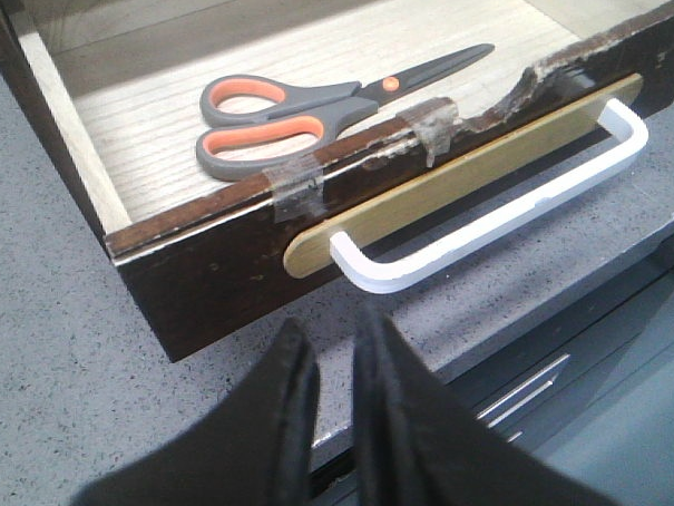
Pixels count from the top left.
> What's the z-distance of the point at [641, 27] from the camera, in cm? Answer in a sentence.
Seen from the camera, the point at [641, 27] lies at a depth of 23.3 centimetres.
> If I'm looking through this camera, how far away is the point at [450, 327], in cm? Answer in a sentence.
The point at [450, 327] appears at a camera distance of 35.7 centimetres.
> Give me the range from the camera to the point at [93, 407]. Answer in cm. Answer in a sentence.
Measured from the camera, the point at [93, 407] is 33.4 centimetres away.
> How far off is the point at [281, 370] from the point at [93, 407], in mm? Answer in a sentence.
The vector from the point at [93, 407] to the point at [281, 370] has a length of 285 millimetres.
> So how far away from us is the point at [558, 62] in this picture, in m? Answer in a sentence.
The point at [558, 62] lies at roughly 0.220 metres from the camera.
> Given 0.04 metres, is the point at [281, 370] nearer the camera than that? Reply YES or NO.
NO.
